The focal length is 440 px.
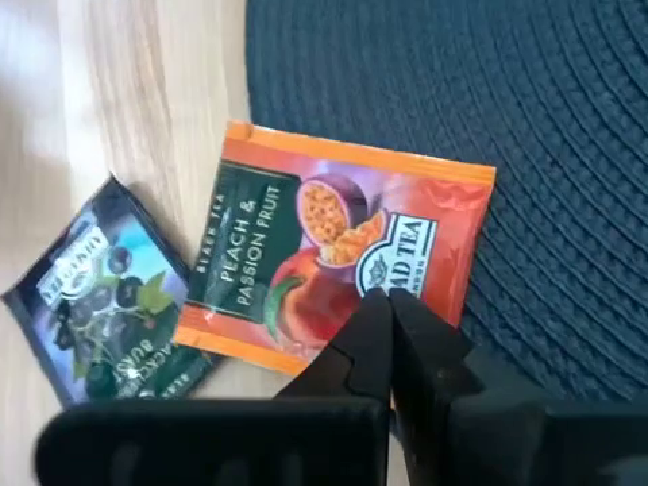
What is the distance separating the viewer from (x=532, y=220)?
0.105 m

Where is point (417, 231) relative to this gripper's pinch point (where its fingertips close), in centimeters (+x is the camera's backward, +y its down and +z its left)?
(-0.3, -2.1, -0.6)

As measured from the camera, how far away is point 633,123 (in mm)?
100

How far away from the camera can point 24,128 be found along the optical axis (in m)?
0.182

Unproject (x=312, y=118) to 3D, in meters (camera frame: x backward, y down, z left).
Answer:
(-0.133, -0.038, 0.003)

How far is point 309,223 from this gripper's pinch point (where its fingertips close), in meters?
0.035

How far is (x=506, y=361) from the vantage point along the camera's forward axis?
10.2 centimetres

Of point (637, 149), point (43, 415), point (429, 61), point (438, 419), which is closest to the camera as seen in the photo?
point (438, 419)

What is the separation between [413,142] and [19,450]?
0.538 feet

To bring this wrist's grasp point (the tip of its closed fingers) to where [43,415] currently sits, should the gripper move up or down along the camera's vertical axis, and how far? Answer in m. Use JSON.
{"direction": "down", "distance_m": 0.040}

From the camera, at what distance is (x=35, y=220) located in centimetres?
17.0

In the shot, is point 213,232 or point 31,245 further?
point 31,245

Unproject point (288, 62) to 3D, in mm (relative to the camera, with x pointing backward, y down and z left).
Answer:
(-140, -57, 11)

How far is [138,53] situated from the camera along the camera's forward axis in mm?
166

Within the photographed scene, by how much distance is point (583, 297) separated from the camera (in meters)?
0.098

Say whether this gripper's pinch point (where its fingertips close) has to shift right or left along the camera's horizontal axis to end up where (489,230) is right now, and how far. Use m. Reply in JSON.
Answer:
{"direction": "right", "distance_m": 0.024}

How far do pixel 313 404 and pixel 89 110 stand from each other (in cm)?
17.1

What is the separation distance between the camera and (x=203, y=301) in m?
0.128

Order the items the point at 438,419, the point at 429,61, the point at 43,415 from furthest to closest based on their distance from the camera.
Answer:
1. the point at 43,415
2. the point at 429,61
3. the point at 438,419

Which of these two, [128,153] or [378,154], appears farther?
[128,153]

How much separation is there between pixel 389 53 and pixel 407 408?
0.097 meters

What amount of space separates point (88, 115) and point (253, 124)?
73 millimetres

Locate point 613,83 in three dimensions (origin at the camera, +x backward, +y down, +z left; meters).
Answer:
(-0.102, -0.039, -0.071)

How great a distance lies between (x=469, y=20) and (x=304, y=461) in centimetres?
12.3

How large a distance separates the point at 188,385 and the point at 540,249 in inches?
4.10

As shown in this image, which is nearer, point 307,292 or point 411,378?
point 411,378

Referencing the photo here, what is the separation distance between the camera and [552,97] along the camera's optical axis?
0.354ft
